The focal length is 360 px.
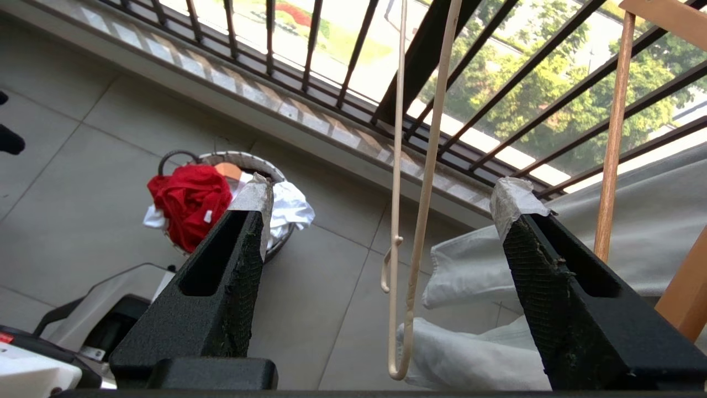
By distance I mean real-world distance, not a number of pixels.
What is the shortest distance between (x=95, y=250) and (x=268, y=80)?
83.2 centimetres

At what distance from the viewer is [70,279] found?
1.200 m

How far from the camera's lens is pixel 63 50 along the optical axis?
1384 millimetres

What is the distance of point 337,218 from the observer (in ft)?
4.680

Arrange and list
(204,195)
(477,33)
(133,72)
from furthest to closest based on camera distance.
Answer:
1. (133,72)
2. (204,195)
3. (477,33)

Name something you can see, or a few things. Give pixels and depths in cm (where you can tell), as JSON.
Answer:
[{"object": "red garment", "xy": [191, 202], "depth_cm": 95.6}, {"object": "wooden hanger", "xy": [613, 138]}, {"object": "laundry basket", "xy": [243, 160], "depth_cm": 109.7}]

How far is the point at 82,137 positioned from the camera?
1.320 meters

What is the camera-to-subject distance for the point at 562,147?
100.3 centimetres

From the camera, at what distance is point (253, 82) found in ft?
4.004

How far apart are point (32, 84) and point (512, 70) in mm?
1648

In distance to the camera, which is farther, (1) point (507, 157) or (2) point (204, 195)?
(1) point (507, 157)

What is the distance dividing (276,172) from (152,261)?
58.9 centimetres

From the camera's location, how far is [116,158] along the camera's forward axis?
52.23 inches

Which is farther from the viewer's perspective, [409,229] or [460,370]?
[409,229]

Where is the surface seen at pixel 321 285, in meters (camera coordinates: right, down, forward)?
(-0.122, 0.314, 1.342)

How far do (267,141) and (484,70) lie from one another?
879mm

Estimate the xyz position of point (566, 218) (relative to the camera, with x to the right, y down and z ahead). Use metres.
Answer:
(0.359, 0.030, 0.606)

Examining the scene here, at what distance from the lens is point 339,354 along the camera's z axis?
1.295 meters
